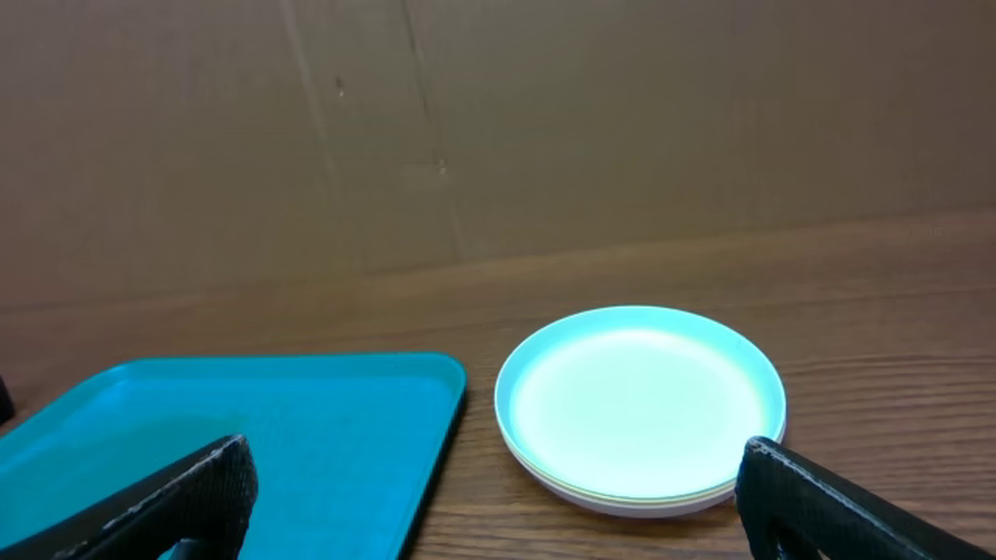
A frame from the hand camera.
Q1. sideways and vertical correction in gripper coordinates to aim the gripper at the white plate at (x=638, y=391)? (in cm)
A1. Right 10.2 centimeters, down 15.2 centimeters.

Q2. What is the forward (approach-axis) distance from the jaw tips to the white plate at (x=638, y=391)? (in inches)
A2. 8.8 inches.

